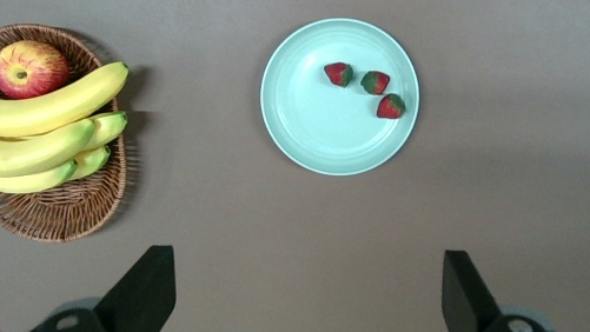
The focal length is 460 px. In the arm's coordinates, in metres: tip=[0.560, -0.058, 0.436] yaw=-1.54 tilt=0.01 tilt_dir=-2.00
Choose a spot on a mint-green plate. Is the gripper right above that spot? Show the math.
Mint-green plate: at (327, 127)
Where the gripper would land: (326, 120)
Offset right in the picture ≈ 0.002 m
Offset up in the picture ≈ -0.010 m
Picture right, in the arm's axes = (cos(yaw), sin(yaw)) = (cos(-1.54), sin(-1.54)) = (0.031, -1.000)
Picture up, in the arm's axes = (-sin(yaw), cos(yaw)) = (1.000, 0.031)
Move = offset right × picture right + offset up × picture up = 0.002 × (0.031, -1.000) + (-0.010) × (1.000, 0.031) = (-0.010, -0.002) m
New position = tip + move = (0.560, -0.058) + (-0.010, -0.002) = (0.550, -0.060) m
Distance to move = √((-0.010)² + (-0.002)²) = 0.010 m
Lined up (within 0.02 m)? 0.010 < 0.02, so yes
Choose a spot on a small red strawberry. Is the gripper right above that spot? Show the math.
Small red strawberry: at (338, 72)
Where the gripper would land: (326, 120)
Offset right in the picture ≈ 0.016 m
Offset up in the picture ≈ 0.063 m
Picture right, in the arm's axes = (cos(yaw), sin(yaw)) = (cos(-1.54), sin(-1.54)) = (0.031, -1.000)
Picture up, in the arm's axes = (-sin(yaw), cos(yaw)) = (1.000, 0.031)
Move = offset right × picture right + offset up × picture up = 0.016 × (0.031, -1.000) + 0.063 × (1.000, 0.031) = (0.063, -0.014) m
New position = tip + move = (0.560, -0.058) + (0.063, -0.014) = (0.623, -0.072) m
Distance to move = √(0.063² + (-0.014)²) = 0.065 m
Lined up (within 0.02 m)? 0.065 ≥ 0.02, so no
